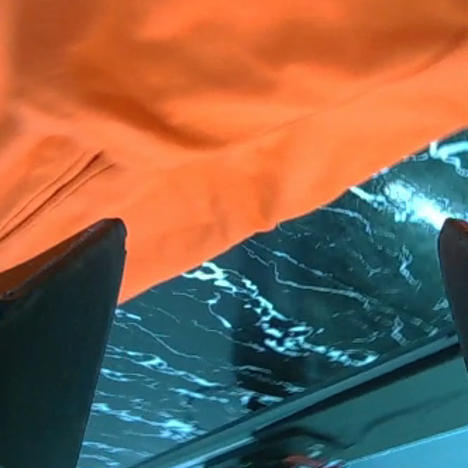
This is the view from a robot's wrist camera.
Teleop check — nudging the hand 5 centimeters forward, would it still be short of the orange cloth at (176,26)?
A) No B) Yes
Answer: B)
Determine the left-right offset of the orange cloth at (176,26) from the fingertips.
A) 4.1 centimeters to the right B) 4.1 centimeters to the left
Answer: B)
